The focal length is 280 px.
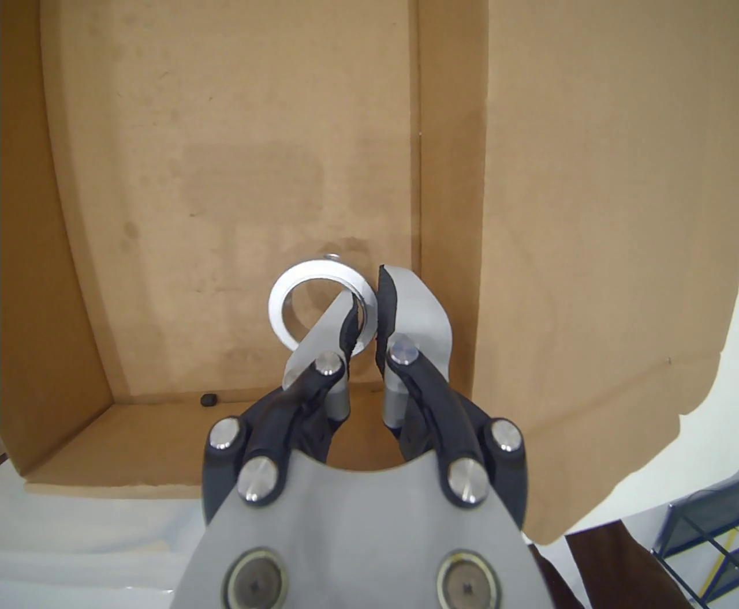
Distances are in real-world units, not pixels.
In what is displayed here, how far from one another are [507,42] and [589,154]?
5.6 cm

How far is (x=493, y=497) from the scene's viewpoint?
0.055 metres

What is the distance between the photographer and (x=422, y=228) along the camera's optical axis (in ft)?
0.518

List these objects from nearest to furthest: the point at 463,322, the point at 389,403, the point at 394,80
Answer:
the point at 389,403 < the point at 463,322 < the point at 394,80

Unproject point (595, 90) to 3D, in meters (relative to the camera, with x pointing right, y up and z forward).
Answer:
(0.090, 0.081, 0.101)

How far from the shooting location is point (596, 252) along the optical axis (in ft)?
0.400

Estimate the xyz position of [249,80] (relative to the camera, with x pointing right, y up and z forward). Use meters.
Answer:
(-0.061, 0.109, 0.135)

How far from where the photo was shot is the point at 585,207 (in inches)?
4.43

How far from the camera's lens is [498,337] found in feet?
0.364

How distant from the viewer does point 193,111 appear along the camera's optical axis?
137mm

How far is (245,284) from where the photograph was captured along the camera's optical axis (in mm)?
161

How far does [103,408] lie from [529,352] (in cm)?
24.1

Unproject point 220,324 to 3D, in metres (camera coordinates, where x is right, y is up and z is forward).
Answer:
(-0.090, -0.019, 0.165)

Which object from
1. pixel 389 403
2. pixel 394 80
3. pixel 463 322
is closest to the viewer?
pixel 389 403

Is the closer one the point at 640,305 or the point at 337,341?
the point at 337,341

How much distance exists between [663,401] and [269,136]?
0.305 metres

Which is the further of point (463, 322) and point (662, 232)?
point (662, 232)

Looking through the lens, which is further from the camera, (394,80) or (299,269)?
(394,80)

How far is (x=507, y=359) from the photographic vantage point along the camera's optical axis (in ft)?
0.377

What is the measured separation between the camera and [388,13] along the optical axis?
0.435 feet

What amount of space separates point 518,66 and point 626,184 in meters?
0.082

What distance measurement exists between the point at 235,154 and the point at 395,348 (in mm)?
133
